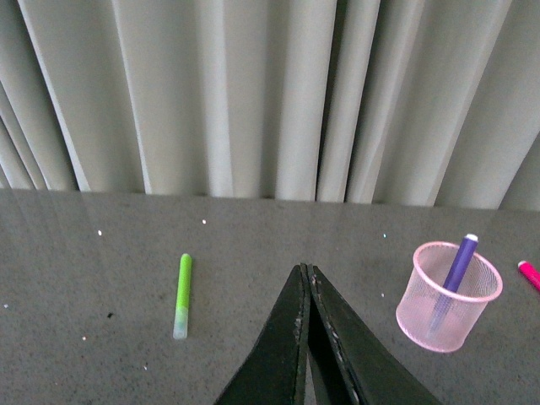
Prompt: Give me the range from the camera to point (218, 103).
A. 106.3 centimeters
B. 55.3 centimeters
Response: B.

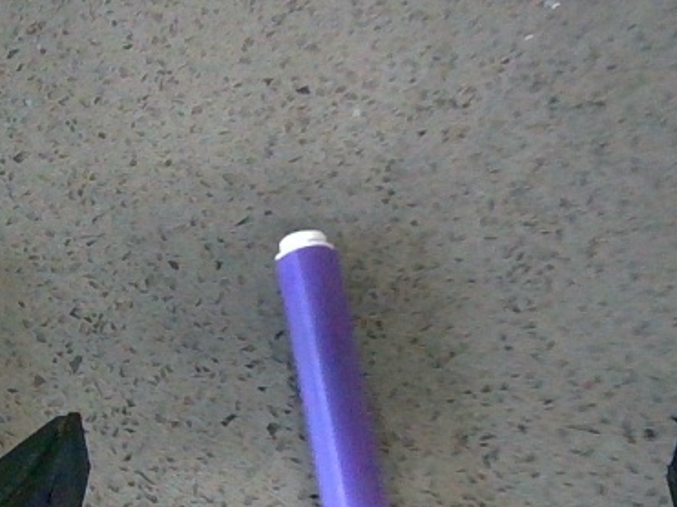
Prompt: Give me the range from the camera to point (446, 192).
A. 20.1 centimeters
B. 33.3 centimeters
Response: A.

